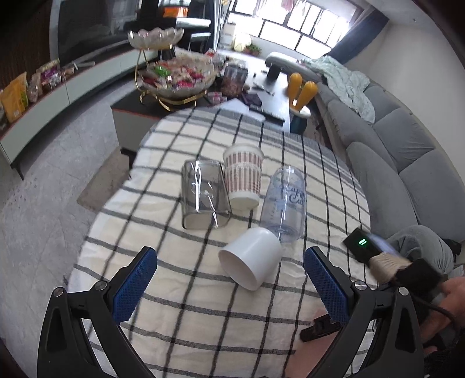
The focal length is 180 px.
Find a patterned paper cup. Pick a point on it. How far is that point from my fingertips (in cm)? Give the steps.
Where the fingertips would meet: pixel (230, 244), depth ≈ 13.1 cm
Patterned paper cup: pixel (243, 159), depth ≈ 28.0 cm
Ahead = object depth - fingertip depth = 28.0 - 13.1 = 14.9 cm
Right of the fingertips ≈ 2.0 cm
Down from the fingertips ≈ -9.5 cm
Straight-line distance = √(ahead² + right² + down²) = √(14.9² + 2.0² + (-9.5)²) = 17.8 cm
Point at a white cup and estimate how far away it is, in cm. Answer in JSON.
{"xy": [249, 259], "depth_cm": 19.2}
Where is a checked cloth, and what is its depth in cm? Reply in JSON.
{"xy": [194, 323], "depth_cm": 18.9}
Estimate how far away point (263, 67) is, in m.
1.241
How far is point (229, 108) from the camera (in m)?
0.628
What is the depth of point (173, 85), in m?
0.505
